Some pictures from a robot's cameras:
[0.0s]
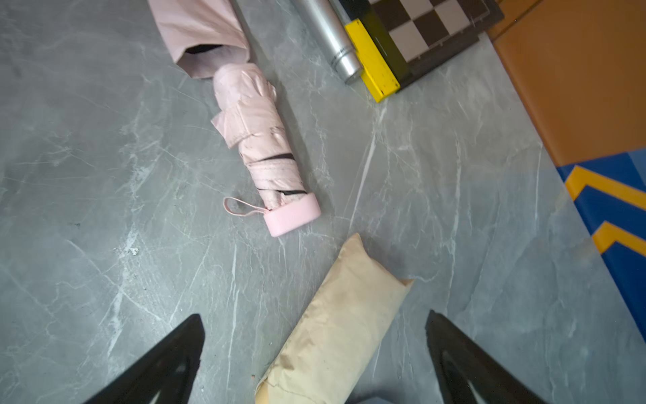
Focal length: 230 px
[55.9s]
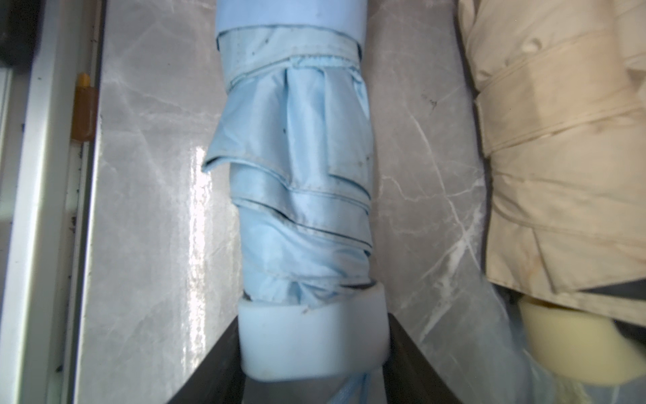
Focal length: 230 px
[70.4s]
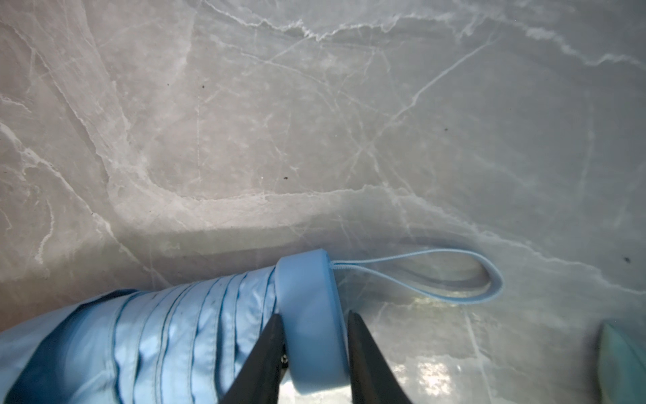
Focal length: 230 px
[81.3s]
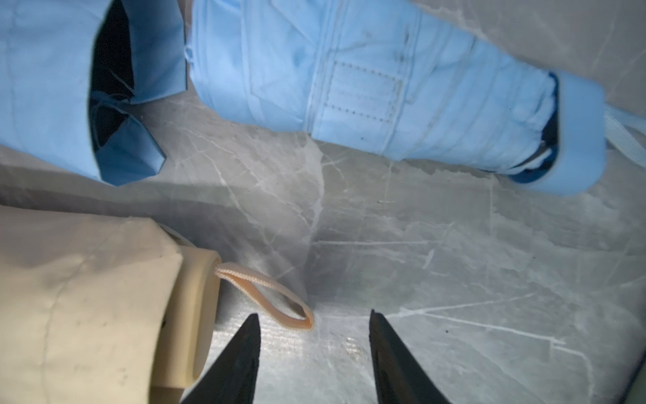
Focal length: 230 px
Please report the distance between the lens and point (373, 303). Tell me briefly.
About 12.6 centimetres.
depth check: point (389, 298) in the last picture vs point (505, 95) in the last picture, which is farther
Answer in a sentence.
The more distant is point (389, 298) in the last picture.
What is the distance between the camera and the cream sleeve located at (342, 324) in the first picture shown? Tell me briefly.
Roughly 20.3 centimetres.
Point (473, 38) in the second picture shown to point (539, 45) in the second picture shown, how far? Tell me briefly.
Best guess: 3.0 centimetres.
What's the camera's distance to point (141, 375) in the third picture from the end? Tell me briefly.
Roughly 9.2 centimetres.
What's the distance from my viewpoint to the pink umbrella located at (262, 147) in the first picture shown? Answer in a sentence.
The pink umbrella located at (262, 147) in the first picture shown sits about 20.9 centimetres away.
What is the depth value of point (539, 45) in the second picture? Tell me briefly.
Depth: 9.1 centimetres.
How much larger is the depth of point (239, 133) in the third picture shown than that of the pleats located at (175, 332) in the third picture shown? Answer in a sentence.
Depth difference is 3.2 centimetres.
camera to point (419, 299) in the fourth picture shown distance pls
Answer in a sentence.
That's 12.7 centimetres.
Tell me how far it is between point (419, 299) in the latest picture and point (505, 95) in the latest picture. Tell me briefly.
10.0 centimetres
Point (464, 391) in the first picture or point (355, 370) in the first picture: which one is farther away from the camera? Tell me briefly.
Point (355, 370) in the first picture.
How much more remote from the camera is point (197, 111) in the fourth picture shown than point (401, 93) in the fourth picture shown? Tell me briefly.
Roughly 3.4 centimetres farther from the camera.
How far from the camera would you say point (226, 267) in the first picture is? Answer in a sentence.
Point (226, 267) in the first picture sits about 22.6 centimetres away.
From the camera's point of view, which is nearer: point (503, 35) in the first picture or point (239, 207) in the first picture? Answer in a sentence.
That would be point (239, 207) in the first picture.
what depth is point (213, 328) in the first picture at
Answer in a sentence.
It's about 21.8 centimetres away.
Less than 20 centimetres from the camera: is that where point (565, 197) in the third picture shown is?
yes
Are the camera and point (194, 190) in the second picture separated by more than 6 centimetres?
yes
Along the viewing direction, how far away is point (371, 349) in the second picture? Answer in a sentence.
Point (371, 349) in the second picture sits about 7.0 centimetres away.
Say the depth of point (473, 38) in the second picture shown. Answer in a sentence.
It's 11.3 centimetres away.
